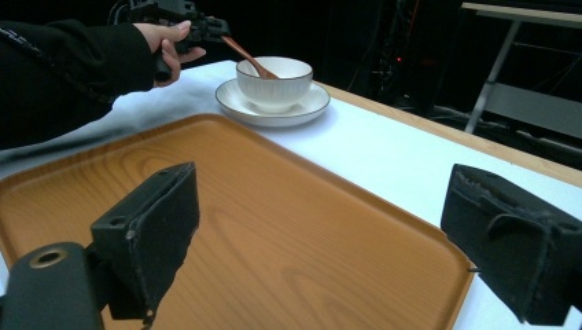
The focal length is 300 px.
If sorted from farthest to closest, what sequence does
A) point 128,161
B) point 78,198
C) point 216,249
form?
1. point 128,161
2. point 78,198
3. point 216,249

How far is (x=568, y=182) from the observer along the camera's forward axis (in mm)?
390

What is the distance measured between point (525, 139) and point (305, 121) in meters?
1.91

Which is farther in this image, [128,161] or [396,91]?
[396,91]

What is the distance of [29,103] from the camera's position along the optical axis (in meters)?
0.29

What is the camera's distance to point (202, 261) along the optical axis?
9.32 inches

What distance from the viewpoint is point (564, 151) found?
1.67 m

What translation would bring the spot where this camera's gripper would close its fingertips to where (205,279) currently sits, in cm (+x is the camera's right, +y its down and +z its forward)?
(-7.3, 8.0, 11.2)

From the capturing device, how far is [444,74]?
149.4 centimetres

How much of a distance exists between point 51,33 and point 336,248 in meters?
0.35

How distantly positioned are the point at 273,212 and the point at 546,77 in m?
1.86

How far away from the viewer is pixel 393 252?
256mm

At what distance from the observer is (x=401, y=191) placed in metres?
0.33

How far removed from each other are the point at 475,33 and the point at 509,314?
1.79m

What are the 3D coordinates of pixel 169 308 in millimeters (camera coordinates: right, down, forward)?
(-83, 99, 204)

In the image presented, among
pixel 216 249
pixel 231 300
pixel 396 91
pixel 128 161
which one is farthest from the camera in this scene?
pixel 396 91

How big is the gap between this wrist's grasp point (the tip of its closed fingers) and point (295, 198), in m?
0.20

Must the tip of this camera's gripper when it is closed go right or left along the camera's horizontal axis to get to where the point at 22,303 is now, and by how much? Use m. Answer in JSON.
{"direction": "left", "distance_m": 0.053}

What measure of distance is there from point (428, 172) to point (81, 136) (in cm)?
44.1

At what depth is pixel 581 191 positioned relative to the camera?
1.158 ft

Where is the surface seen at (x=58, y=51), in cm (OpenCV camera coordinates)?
(-23.6, -11.5, 30.1)

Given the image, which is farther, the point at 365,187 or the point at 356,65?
the point at 356,65

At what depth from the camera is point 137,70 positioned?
0.35 metres

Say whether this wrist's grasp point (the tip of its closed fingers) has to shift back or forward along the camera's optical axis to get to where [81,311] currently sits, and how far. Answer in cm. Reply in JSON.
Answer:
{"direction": "back", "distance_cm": 6.5}

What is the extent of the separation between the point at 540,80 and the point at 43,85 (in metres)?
2.00

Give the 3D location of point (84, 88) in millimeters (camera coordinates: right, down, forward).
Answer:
(-223, -82, 320)

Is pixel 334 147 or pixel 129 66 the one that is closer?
pixel 129 66
